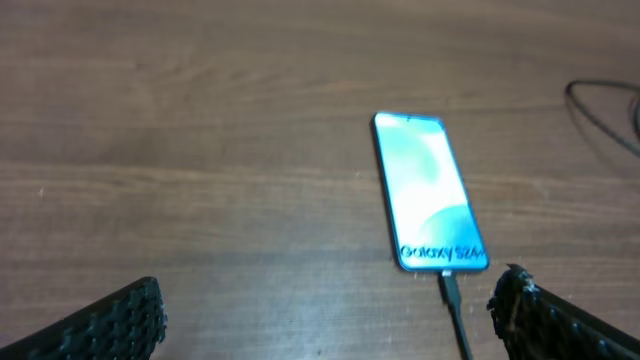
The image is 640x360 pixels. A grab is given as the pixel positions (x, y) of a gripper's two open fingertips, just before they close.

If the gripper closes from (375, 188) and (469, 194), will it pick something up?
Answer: Yes

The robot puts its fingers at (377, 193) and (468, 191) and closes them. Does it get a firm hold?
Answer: Yes

